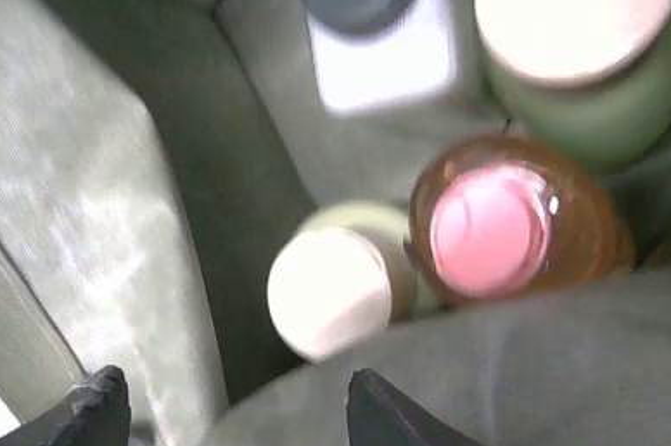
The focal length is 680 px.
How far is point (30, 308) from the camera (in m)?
0.218
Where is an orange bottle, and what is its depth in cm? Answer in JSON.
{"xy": [512, 220], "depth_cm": 16.3}
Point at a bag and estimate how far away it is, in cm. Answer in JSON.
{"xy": [52, 83], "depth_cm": 23.0}
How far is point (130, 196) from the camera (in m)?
0.232
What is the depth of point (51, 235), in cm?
22.4
